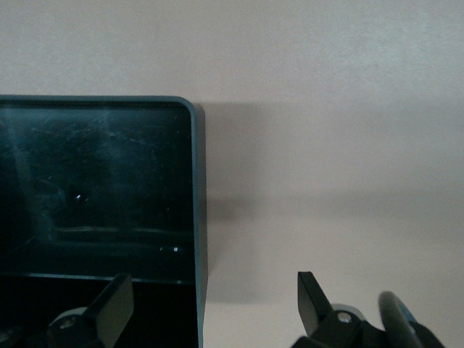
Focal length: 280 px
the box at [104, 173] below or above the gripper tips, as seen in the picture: above
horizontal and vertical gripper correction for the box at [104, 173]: left: 0.131 m, up: 0.044 m
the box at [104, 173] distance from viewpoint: 0.307 m
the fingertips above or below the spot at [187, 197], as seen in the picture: below
